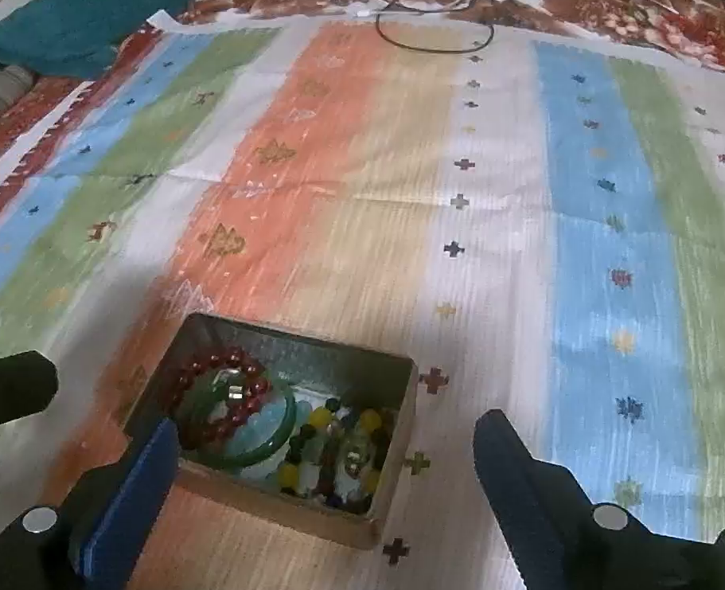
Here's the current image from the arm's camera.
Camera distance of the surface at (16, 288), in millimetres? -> It's 383 mm away.
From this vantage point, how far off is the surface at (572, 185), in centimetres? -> 41.8 cm, roughly.
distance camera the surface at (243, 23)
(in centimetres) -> The camera is 72.2 cm from the surface at (243, 23).
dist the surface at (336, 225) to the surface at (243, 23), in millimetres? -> 541 mm
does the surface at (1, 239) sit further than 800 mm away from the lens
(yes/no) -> no
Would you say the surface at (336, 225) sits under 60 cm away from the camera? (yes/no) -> yes
